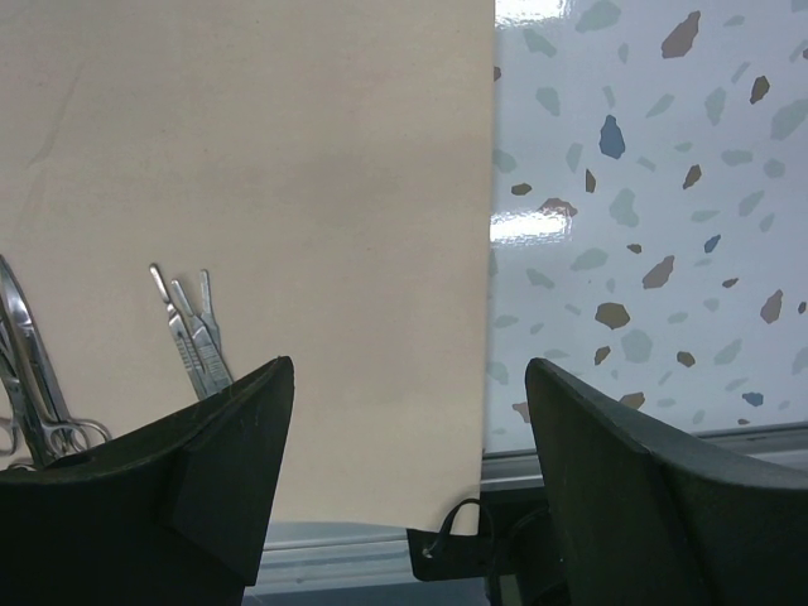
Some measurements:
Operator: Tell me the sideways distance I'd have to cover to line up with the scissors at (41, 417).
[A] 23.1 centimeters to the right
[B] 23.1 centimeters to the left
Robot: [B] 23.1 centimeters to the left
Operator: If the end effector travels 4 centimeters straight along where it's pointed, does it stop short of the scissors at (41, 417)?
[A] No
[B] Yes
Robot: [B] Yes
